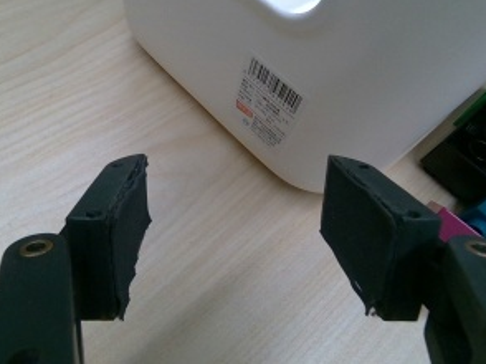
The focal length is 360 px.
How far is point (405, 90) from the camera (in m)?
0.112
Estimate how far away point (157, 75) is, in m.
0.207
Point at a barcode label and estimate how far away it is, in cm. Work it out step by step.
Pixel: (268, 101)
Endpoints: (242, 83), (291, 125)
Apparent size = √((291 − 242)² + (125 − 83)²) = 65 px
Actual size ≈ 2.6 cm
Depth = focal length × actual size ÷ apparent size = 360 × 2.6 ÷ 65 = 14.4 cm
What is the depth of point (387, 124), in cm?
12.6
